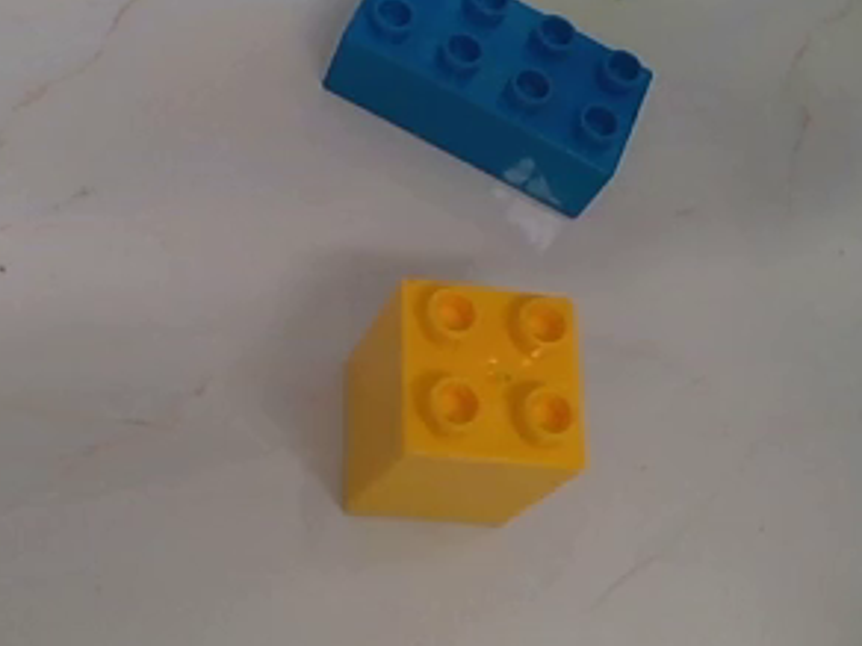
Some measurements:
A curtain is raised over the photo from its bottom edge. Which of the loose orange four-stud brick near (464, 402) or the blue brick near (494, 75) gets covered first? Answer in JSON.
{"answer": "the loose orange four-stud brick"}
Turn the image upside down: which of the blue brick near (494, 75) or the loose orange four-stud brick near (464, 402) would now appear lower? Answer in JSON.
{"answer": "the blue brick"}
